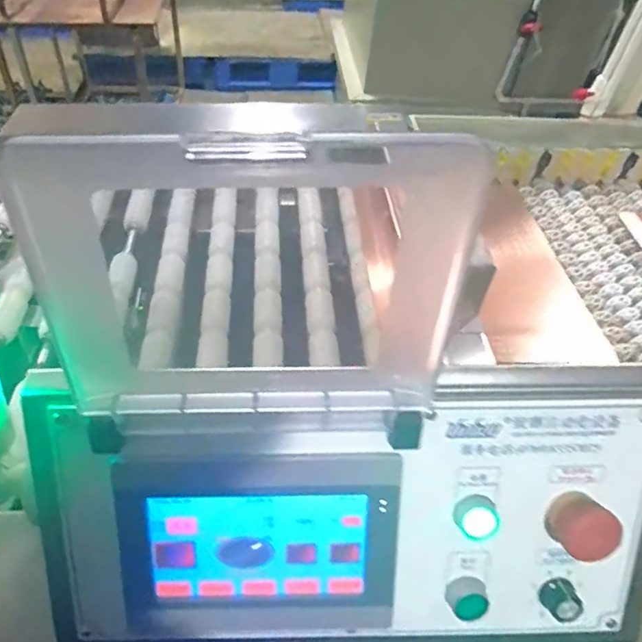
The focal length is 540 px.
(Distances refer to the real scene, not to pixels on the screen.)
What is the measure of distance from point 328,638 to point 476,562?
0.131 meters

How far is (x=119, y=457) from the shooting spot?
35.1 cm

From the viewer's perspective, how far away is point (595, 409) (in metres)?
0.388

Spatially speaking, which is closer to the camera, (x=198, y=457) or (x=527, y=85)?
(x=198, y=457)

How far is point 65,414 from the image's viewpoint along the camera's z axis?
349mm

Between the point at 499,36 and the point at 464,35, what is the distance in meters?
0.129

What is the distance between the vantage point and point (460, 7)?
6.778ft

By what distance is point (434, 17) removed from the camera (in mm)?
2097

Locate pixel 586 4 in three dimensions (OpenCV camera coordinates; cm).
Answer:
(90.2, -108.9, 194.8)

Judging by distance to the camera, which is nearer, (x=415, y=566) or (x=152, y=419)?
(x=152, y=419)

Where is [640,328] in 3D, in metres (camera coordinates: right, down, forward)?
(0.481, 0.012, 0.865)

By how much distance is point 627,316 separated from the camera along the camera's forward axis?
0.878 metres

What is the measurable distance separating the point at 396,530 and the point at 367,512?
2.5 centimetres

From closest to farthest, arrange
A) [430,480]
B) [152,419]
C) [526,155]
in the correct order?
[152,419] → [430,480] → [526,155]

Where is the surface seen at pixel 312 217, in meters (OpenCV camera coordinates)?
(-0.019, -0.184, 0.962)

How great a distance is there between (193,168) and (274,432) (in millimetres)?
190

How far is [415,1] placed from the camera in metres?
2.062

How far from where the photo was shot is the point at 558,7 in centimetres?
198.3

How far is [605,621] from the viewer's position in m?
0.437

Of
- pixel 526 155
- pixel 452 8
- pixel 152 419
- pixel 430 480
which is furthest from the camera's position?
pixel 452 8

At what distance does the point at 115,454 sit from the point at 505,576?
0.304 m

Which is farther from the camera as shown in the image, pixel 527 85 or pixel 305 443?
pixel 527 85

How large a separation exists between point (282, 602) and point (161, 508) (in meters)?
0.119
